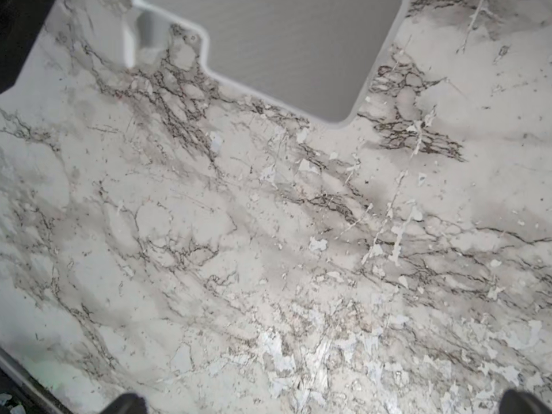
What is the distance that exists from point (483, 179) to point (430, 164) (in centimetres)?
3.8

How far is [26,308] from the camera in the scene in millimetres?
456

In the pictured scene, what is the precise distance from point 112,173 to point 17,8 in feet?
0.85

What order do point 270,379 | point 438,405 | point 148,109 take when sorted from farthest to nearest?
point 148,109
point 270,379
point 438,405

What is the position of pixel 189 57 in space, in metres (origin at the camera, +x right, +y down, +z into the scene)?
(-0.077, -0.128, 0.362)

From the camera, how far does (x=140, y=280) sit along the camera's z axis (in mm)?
391

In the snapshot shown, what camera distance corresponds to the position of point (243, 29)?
0.449ft

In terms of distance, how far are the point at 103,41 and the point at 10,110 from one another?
0.477 ft

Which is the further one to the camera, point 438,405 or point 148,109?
point 148,109

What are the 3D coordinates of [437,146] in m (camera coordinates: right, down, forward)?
(0.121, -0.042, 0.275)

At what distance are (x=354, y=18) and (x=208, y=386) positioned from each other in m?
0.33

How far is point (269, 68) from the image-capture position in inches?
5.68

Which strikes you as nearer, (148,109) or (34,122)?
(148,109)

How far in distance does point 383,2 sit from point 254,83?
0.05 metres

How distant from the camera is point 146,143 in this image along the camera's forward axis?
384mm

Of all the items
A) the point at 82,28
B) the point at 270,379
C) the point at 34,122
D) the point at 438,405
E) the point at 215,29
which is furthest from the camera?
the point at 34,122

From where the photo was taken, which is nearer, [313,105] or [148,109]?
[313,105]

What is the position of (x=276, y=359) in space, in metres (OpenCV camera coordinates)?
(0.002, 0.120, 0.333)

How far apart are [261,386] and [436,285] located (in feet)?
0.56

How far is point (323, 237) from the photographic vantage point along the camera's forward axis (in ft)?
1.03

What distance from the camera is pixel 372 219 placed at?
29.6 centimetres

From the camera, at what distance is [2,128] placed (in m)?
0.47

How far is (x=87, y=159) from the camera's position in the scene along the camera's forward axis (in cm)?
41.5
